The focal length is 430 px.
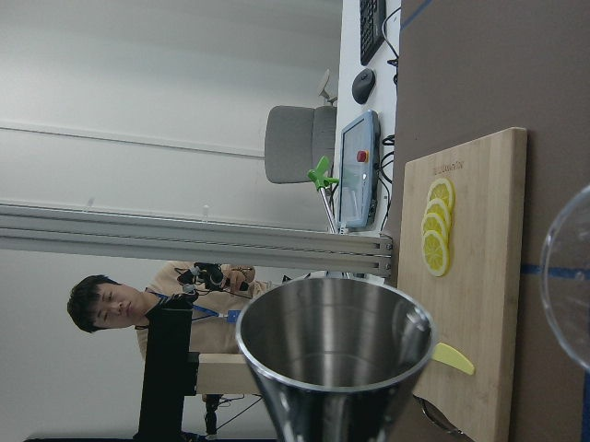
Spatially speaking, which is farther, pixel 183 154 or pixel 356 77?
pixel 183 154

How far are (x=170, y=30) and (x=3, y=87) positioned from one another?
98.7cm

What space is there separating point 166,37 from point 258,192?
3.568 ft

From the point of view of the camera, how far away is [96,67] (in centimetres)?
248.9

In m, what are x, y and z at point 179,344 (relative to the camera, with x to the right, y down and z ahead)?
(-0.335, 0.351, 1.238)

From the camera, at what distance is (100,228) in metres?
0.620

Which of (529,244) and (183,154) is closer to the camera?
(529,244)

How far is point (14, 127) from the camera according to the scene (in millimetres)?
2365

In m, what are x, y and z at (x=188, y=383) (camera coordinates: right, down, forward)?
(-0.310, 0.465, 1.243)

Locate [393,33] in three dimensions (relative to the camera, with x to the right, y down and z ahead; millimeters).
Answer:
(237, -461, 1038)

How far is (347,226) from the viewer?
3.918 ft

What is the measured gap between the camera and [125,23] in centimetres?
253.9

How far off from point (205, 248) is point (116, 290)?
1133 millimetres

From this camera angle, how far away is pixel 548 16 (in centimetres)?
42.0

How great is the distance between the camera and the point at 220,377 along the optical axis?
1266 millimetres

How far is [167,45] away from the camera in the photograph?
8.469ft

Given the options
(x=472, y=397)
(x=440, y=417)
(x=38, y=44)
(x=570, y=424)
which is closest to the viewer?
(x=570, y=424)

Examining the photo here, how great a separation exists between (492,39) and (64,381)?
2.621 m

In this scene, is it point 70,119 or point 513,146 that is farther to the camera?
point 70,119

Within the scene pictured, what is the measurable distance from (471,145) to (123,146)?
2.347 metres

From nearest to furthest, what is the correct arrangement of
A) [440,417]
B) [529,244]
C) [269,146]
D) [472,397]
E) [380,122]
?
1. [529,244]
2. [472,397]
3. [440,417]
4. [380,122]
5. [269,146]

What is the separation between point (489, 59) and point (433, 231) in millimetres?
215

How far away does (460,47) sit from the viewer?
1.860 ft
